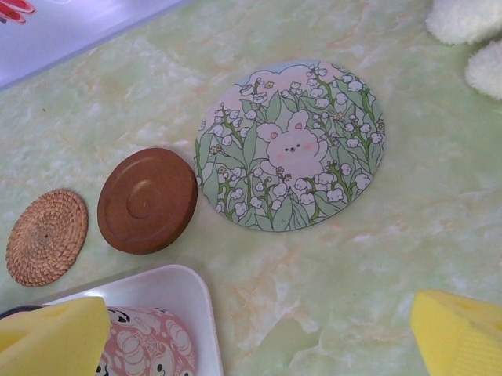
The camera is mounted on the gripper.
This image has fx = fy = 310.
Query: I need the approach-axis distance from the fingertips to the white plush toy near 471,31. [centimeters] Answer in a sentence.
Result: Counting only the direction the gripper points, the white plush toy near 471,31 is ahead of the jaw tips by 20.5 centimeters.
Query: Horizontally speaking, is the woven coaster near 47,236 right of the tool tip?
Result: No.
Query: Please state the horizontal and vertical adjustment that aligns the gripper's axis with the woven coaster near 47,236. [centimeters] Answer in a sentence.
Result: The sideways and vertical offset from the gripper's axis to the woven coaster near 47,236 is 22.7 centimeters left and 11.4 centimeters down.
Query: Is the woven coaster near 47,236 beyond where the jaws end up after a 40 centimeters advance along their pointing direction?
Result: No.
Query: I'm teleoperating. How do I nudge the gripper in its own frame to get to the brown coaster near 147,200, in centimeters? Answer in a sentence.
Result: In the end effector's own frame, reaching the brown coaster near 147,200 takes a move of 10.7 centimeters left, 6.6 centimeters down and 20.1 centimeters forward.
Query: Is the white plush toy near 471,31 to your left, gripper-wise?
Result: No.
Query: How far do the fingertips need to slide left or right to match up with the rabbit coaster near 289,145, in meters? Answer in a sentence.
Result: For the fingers to line up with the rabbit coaster near 289,145, the hand should shift 0.031 meters right.
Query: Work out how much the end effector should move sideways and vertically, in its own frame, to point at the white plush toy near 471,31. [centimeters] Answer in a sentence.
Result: The in-plane displacement from the gripper axis to the white plush toy near 471,31 amounts to 17.4 centimeters right and 8.5 centimeters up.
